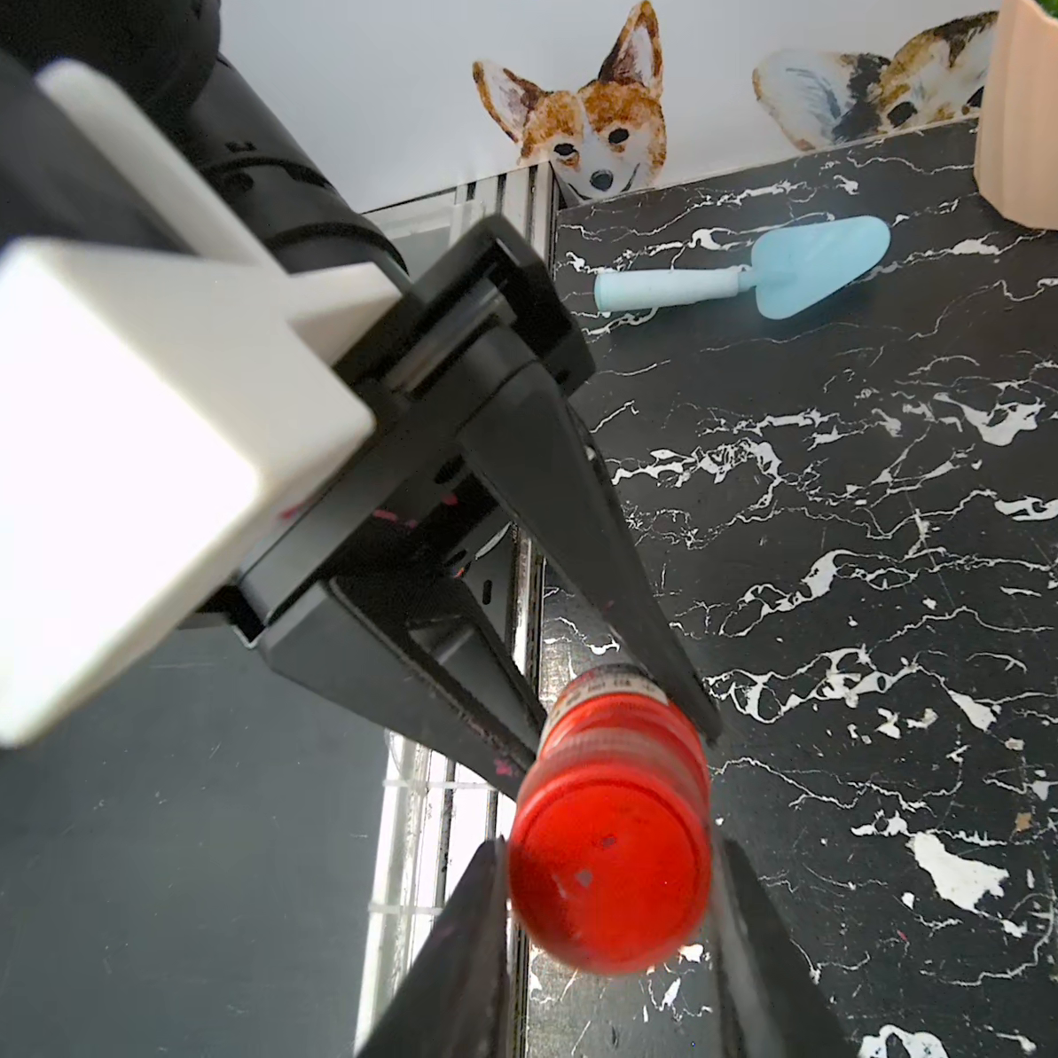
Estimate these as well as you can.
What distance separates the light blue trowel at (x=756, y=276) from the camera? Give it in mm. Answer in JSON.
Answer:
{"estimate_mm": 418}
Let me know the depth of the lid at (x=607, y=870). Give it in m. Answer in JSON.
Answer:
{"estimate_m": 0.089}
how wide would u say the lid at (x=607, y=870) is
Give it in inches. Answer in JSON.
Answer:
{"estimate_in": 1.2}
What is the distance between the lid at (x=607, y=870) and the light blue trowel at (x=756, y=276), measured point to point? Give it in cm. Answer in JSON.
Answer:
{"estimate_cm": 40.6}
